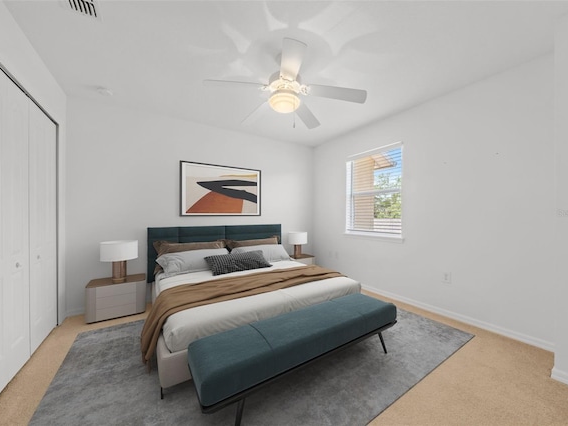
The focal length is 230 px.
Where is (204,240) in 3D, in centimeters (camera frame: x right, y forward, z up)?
(-127, 362, -44)

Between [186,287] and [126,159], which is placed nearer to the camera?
[186,287]

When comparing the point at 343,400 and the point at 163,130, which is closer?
the point at 343,400

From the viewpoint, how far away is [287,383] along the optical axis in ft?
5.79

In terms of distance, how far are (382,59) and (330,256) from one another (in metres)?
3.32

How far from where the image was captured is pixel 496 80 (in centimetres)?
259

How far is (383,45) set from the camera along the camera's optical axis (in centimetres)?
206

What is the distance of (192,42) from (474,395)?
3.50 metres

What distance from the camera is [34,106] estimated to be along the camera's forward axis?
2.05 m

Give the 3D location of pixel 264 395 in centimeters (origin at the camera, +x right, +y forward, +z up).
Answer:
(-14, 163, -129)

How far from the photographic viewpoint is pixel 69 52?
6.64 ft

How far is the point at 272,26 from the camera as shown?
5.92ft

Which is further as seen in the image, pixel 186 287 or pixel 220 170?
pixel 220 170

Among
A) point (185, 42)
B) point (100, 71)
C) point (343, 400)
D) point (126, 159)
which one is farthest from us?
point (126, 159)

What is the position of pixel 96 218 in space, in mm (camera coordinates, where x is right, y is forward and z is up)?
(-2486, 2947, -74)

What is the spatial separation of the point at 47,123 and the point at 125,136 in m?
0.85

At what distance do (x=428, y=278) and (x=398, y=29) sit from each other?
2.84 metres

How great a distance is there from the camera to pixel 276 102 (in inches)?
81.5

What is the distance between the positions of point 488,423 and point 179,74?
12.3 ft

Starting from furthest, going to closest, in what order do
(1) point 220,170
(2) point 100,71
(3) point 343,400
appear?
(1) point 220,170, (2) point 100,71, (3) point 343,400

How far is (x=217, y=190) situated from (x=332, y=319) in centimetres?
274

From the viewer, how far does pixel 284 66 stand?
1818mm

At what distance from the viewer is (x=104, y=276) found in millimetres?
2989
